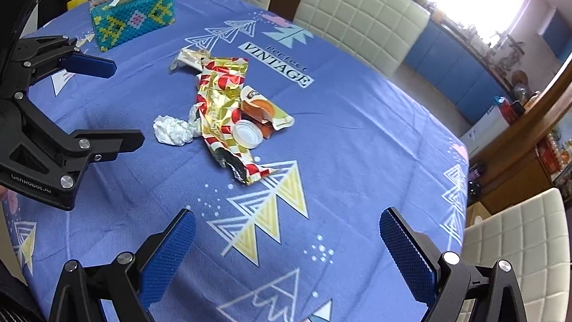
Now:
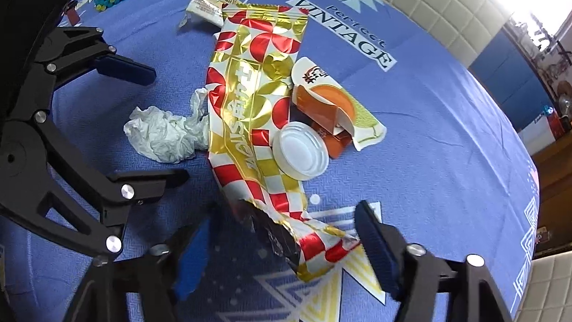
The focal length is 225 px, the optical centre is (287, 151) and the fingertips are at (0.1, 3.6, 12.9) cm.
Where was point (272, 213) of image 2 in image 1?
[233, 155]
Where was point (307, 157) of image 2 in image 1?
[251, 137]
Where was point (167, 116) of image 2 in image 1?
[175, 120]
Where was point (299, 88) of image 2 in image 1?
[243, 101]
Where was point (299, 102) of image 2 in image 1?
[245, 109]
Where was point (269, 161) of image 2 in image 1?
[231, 139]
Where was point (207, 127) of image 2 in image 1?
[200, 122]
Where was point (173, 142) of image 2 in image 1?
[181, 132]
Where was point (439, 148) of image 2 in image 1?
[342, 131]
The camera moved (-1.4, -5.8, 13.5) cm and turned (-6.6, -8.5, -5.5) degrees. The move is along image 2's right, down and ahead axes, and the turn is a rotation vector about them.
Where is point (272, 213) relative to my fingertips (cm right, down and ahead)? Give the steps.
Same point in image 1: (233, 155)
Lens distortion: small
Corrected for the turn = (233, 155) rotated by (6.6, 8.5, 5.5) degrees = (268, 126)
Disparity in y = 126 - 213 = -87 px
Pixels from centre = 126 - 151 = -25 px
Depth = (focal length · move down - pixels from centre · move ahead) / disparity = (225 · (-5.8) - (-25) · 13.5) / (-87) = (-1305 - (-337.5)) / (-87) = -967.5 / (-87) = 11.1 cm
Right of the camera ≈ -0.8 cm
Down from the camera ≈ 3.2 cm
Offset = (right, down, depth) - fingertips = (-0.8, 3.2, 11.1) - (0.1, 3.6, 12.9) = (-0.9, -0.4, -1.8) cm
If I closed now, would that point be between the fingertips? yes
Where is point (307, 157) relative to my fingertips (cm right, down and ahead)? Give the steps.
Same point in image 1: (251, 137)
Lens distortion: small
Corrected for the turn = (251, 137) rotated by (6.6, 8.5, 5.5) degrees = (287, 109)
Disparity in y = 109 - 157 = -48 px
Pixels from centre = 109 - 151 = -42 px
Depth = (focal length · move down - pixels from centre · move ahead) / disparity = (225 · (-5.8) - (-42) · 13.5) / (-48) = (-1305 - (-567)) / (-48) = -738 / (-48) = 15.4 cm
Right of the camera = (x - centre x) · depth / focal length = (307 - 287) · 15.4 / 225 = 1.4 cm
Down from the camera = (y - centre y) · depth / focal length = (157 - 151) · 15.4 / 225 = 0.4 cm
Offset = (right, down, depth) - fingertips = (1.4, 0.4, 15.4) - (0.1, 3.6, 12.9) = (1.3, -3.2, 2.5) cm
If I closed now, would that point be between the fingertips? no
